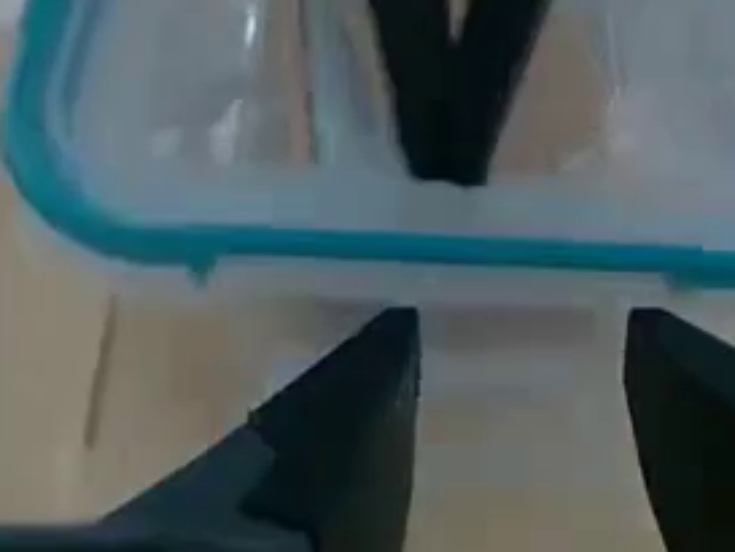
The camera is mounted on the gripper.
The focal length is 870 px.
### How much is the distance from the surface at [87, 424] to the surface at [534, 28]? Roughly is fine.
roughly 4 in

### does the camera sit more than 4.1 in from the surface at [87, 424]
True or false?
true

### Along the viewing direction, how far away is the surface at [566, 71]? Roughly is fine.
roughly 8 in

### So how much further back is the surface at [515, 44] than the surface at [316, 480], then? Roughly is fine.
roughly 2 in

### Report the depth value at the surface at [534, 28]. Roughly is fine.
roughly 5 in

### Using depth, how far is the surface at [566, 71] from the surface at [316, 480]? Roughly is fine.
roughly 6 in

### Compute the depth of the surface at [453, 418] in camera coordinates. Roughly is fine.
roughly 6 in

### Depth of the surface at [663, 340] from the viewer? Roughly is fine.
roughly 4 in

